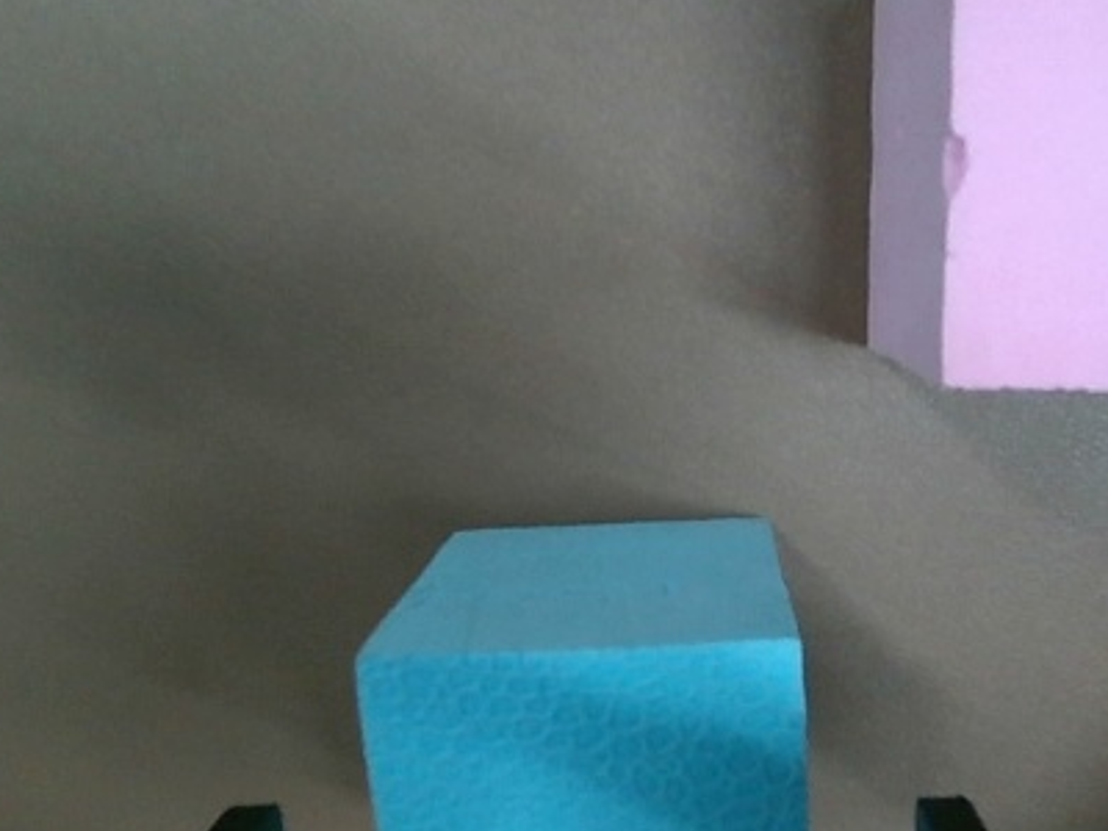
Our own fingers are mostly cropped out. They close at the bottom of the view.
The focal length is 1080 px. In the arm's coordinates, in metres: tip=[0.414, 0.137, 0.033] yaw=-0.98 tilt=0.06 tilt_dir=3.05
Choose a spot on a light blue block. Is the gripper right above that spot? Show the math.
Light blue block: pixel (585, 824)
Going straight down, the gripper lands at: (603, 815)
Offset right in the image ≈ 0.001 m
Offset up in the image ≈ 0.012 m
Image right, in the arm's axes = (cos(yaw), sin(yaw)) = (cos(-0.98), sin(-0.98)) = (0.557, -0.830)
Image up, in the arm's axes = (-sin(yaw), cos(yaw)) = (0.830, 0.557)
Move = offset right × image right + offset up × image up = 0.001 × (0.557, -0.830) + 0.012 × (0.830, 0.557) = (0.011, 0.006) m
Goal = tip + move = (0.414, 0.137) + (0.011, 0.006) = (0.425, 0.143) m
Length of the move = √(0.011² + 0.006²) = 0.013 m
Lined up (within 0.02 m)? 0.013 < 0.02, so yes
